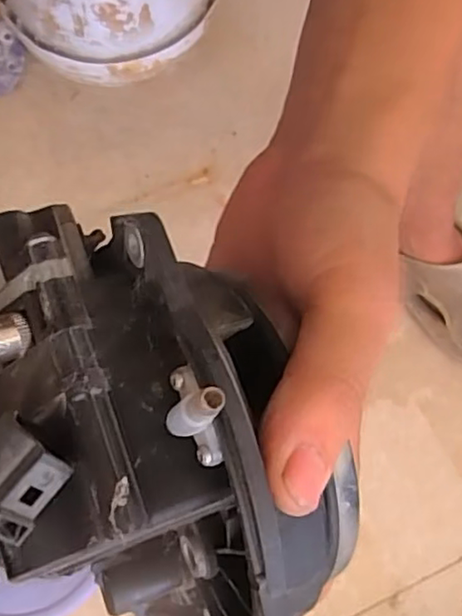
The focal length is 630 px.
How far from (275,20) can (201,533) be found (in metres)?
0.840

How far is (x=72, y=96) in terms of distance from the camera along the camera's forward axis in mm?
846

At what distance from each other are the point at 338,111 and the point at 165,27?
67.1cm

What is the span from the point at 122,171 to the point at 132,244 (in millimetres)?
687

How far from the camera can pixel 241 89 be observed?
0.854 meters

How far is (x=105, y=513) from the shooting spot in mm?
141

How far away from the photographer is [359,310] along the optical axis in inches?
6.36

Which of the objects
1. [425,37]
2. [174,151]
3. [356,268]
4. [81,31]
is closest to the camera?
[356,268]

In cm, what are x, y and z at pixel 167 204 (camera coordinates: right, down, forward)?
(-8.3, -13.6, 81.3)

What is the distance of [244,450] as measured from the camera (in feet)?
0.457

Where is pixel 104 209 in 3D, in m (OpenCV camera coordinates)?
(-0.163, -0.128, 0.800)

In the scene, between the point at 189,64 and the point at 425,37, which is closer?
the point at 425,37

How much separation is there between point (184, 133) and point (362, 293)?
73.0 centimetres

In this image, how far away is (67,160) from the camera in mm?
807

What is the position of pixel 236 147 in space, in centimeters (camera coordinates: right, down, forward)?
(0.7, -21.3, 82.8)

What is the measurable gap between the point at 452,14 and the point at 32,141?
698mm

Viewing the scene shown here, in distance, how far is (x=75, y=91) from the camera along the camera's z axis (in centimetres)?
84.9

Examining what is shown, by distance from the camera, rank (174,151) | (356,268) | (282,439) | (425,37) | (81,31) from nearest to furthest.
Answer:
(282,439), (356,268), (425,37), (81,31), (174,151)

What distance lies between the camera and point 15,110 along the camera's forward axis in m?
0.836

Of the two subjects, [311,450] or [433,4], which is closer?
[311,450]

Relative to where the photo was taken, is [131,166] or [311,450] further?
[131,166]

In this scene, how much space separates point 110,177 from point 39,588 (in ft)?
1.608

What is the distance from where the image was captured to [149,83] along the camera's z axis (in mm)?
875
